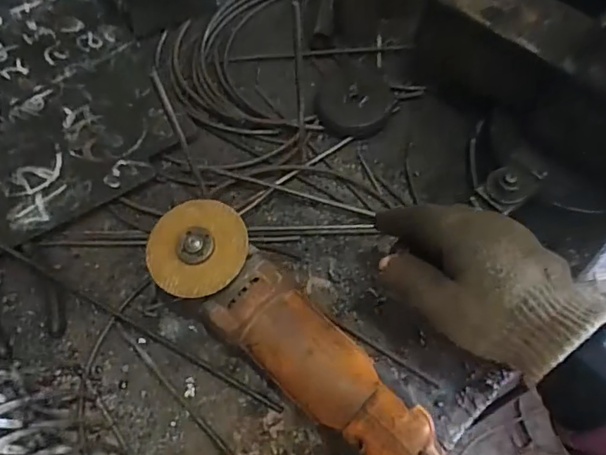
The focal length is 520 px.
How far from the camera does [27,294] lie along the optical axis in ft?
1.57

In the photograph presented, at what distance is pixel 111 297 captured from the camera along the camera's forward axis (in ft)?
1.56

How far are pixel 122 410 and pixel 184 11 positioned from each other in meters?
0.44

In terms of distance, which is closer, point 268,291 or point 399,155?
point 268,291

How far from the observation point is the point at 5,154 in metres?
0.53

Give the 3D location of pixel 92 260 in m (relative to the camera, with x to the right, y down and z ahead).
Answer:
(-0.197, 0.031, 0.493)

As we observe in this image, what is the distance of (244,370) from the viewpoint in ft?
1.44

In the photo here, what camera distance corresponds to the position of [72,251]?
0.50 metres

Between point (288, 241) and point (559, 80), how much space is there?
10.53 inches

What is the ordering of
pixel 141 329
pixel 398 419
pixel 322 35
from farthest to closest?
pixel 322 35 → pixel 141 329 → pixel 398 419

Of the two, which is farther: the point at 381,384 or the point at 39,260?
the point at 39,260

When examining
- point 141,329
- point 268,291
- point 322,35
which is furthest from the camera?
point 322,35

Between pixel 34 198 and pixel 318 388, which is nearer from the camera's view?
pixel 318 388

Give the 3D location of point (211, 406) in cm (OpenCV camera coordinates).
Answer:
(-7.5, 14.7, 42.7)

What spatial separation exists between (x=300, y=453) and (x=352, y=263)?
0.555 feet

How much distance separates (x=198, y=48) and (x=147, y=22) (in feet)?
0.22

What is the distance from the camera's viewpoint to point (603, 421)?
27.4cm

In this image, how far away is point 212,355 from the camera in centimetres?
44.8

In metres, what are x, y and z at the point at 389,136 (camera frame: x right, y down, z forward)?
(0.092, -0.096, 0.543)

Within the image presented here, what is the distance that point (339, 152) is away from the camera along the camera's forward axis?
0.54m

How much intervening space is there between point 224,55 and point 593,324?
468 mm

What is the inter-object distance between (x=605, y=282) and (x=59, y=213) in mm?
1375

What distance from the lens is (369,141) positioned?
540 millimetres
